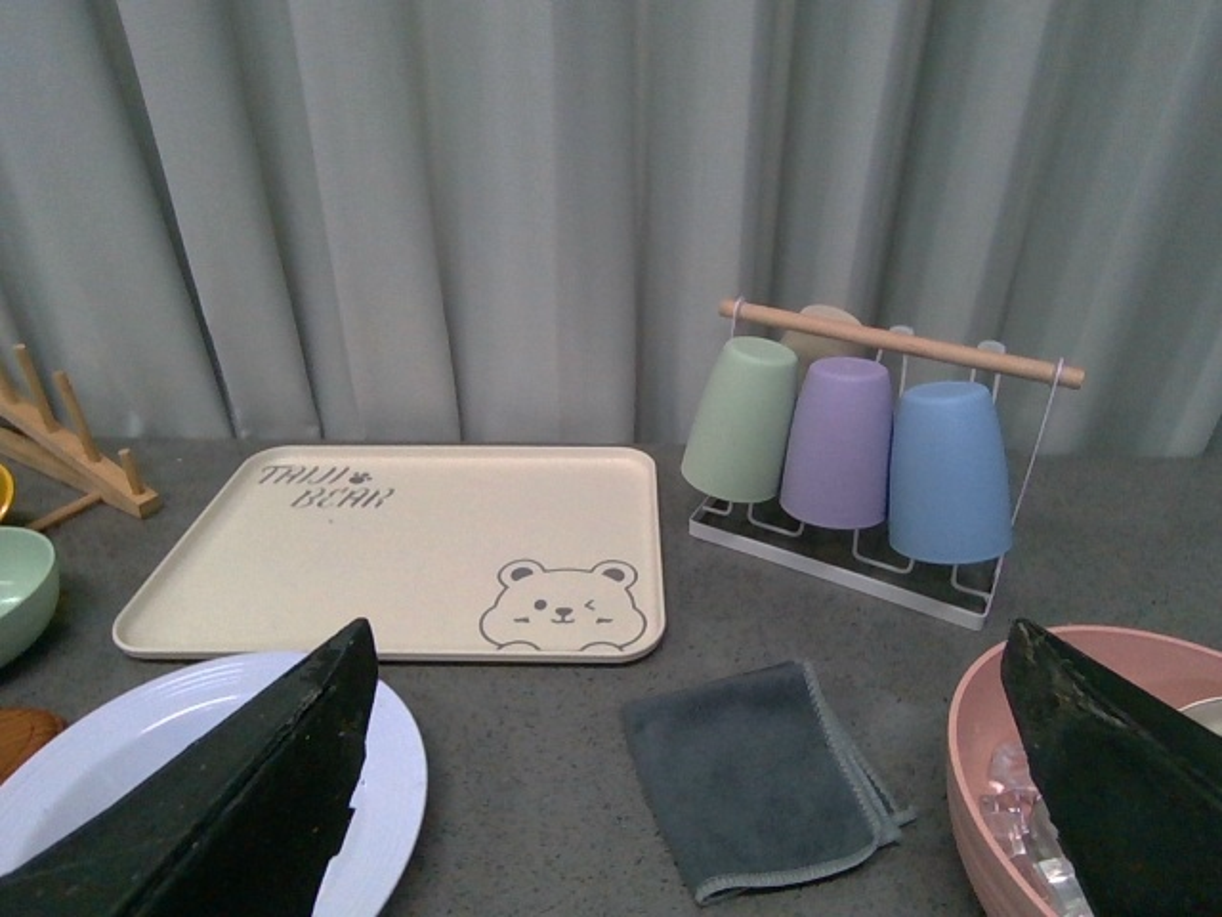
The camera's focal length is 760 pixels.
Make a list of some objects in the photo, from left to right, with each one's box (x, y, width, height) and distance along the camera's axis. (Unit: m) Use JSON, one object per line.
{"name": "white plate", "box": [0, 651, 428, 266], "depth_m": 0.399}
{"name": "green bowl", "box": [0, 525, 59, 142], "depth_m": 0.537}
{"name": "brown sponge", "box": [0, 709, 67, 74], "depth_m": 0.445}
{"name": "beige tray", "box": [113, 447, 551, 216], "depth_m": 0.603}
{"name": "dark gray cloth", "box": [622, 661, 291, 243], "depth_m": 0.416}
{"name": "plastic cup", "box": [682, 336, 116, 166], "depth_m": 0.551}
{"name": "cup rack", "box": [689, 300, 396, 330], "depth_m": 0.584}
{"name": "plastic cup", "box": [779, 304, 88, 76], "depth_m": 0.570}
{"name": "plastic cup", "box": [781, 357, 113, 172], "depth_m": 0.522}
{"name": "plastic cup", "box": [888, 382, 124, 183], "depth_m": 0.490}

